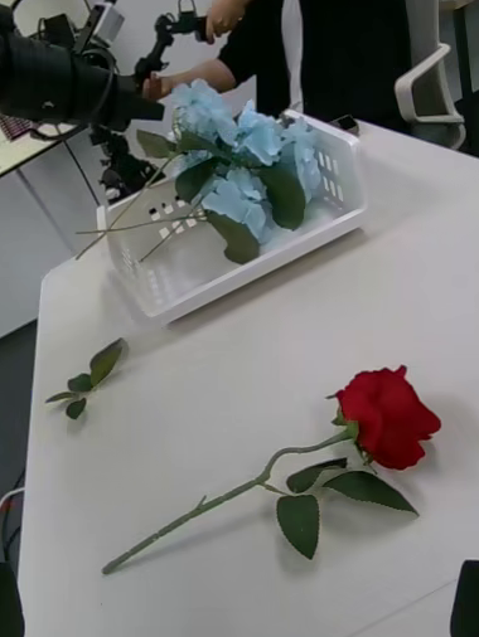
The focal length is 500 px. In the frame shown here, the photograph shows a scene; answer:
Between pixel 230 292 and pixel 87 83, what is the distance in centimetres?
31.4

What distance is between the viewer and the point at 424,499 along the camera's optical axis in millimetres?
373

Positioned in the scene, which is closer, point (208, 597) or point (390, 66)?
point (208, 597)

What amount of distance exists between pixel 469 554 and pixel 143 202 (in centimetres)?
68.7

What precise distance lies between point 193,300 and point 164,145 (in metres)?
0.259

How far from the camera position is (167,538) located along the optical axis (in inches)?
16.92

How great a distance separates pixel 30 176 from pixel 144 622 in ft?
7.172

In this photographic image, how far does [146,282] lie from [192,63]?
1.785 m

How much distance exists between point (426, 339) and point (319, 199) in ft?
1.187

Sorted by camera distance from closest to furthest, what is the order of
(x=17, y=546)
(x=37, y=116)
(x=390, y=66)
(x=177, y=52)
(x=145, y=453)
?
(x=145, y=453), (x=37, y=116), (x=390, y=66), (x=17, y=546), (x=177, y=52)

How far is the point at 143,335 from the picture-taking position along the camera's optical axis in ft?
2.301

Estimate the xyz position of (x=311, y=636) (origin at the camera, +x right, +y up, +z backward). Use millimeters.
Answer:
(49, -216, -329)

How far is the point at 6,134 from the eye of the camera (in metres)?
1.849

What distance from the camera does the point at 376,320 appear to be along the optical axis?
545 mm

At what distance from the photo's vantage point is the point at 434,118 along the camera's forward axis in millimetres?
1362

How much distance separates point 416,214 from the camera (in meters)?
0.674

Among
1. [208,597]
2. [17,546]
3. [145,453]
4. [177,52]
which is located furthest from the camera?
[177,52]

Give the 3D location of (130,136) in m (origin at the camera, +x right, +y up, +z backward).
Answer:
(-0.492, 0.821, -2.235)

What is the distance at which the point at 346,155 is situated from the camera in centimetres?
66.1

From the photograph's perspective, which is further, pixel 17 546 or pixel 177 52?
pixel 177 52

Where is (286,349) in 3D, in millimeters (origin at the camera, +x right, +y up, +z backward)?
(53, -35, -563)

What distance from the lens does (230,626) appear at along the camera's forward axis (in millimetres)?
353

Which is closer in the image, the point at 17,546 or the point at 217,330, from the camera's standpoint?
the point at 217,330
